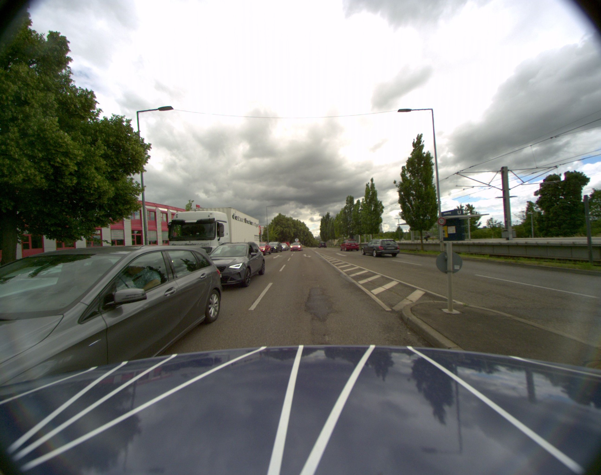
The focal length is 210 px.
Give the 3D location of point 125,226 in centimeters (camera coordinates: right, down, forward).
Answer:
(-2239, -166, 2682)

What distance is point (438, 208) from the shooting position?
58.9 feet

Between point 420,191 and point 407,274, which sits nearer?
point 407,274

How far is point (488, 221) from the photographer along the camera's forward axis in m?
34.2

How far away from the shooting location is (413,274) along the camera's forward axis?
9055 millimetres

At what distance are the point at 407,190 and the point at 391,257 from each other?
237 inches

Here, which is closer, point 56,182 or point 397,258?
point 56,182

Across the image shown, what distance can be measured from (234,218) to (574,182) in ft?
161

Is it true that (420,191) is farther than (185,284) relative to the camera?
Yes

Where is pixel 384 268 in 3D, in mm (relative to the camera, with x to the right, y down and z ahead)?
(4260, 1489, 10811)

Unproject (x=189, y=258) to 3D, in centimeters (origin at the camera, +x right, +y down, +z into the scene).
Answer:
(-201, 33, 376)

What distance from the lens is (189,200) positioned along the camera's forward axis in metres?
22.2

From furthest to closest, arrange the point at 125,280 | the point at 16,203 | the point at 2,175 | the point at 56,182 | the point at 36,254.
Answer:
1. the point at 36,254
2. the point at 16,203
3. the point at 56,182
4. the point at 2,175
5. the point at 125,280

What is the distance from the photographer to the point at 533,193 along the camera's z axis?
3541 cm

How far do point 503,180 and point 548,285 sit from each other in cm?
1700

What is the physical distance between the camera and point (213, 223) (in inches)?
415

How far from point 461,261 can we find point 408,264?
3399 mm

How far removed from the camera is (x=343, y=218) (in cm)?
4021

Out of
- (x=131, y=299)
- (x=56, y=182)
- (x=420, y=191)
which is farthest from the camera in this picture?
(x=420, y=191)

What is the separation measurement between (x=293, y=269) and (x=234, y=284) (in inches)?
229

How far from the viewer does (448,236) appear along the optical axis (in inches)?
987

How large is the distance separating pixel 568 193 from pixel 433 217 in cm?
3311

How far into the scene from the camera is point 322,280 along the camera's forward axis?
847 centimetres
